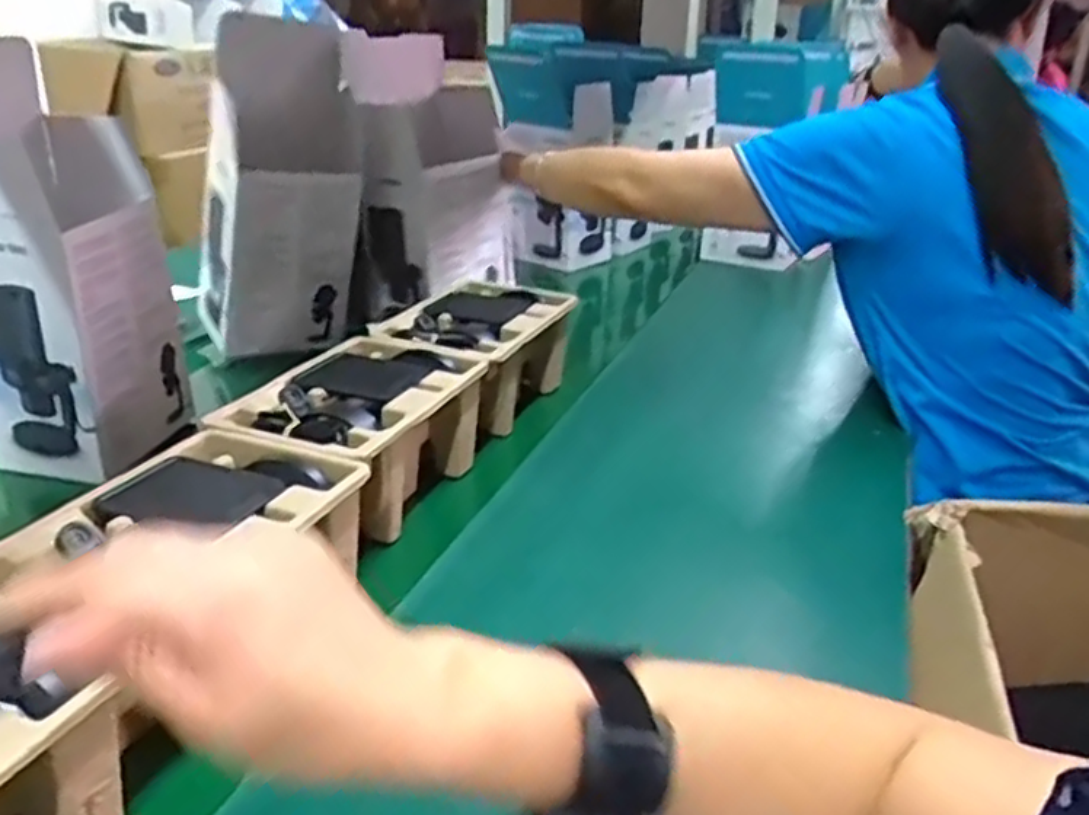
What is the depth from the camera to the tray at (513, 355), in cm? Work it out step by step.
Edges: (369, 332), (569, 332)
Real span across the view: about 22.3 cm
Apparent span = 569 - 369 = 200 px
Focal length: about 900 px
Distance = focal length * real span / apparent span = 900 * 22.3 / 200 = 100.3 cm
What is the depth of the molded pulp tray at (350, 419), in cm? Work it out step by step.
Edges: (209, 413), (394, 541)
Real span across the view: about 19.7 cm
Apparent span = sqrt((394 - 209)^2 + (541 - 413)^2) = 225 px
Distance = focal length * real span / apparent span = 900 * 19.7 / 225 = 78.8 cm
